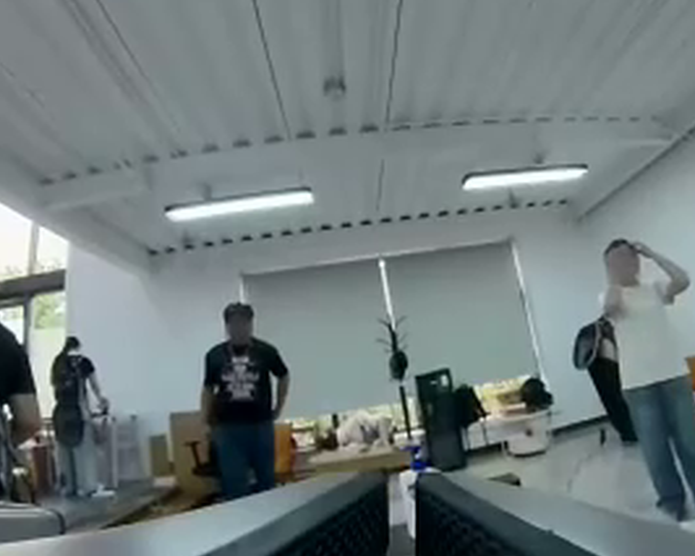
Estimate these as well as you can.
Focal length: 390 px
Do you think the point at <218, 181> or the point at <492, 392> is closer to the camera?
the point at <218, 181>

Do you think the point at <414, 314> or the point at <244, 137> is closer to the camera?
the point at <244, 137>

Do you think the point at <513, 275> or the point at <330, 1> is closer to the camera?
the point at <330, 1>

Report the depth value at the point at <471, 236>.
4.56 m

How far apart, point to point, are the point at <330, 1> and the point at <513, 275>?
3.77 m

